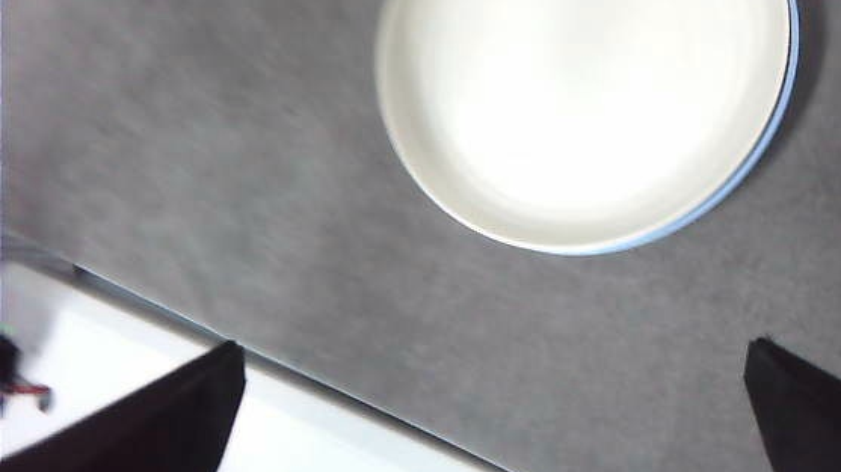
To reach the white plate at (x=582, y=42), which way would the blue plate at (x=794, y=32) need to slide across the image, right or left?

left

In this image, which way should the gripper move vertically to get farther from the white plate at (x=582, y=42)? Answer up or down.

down

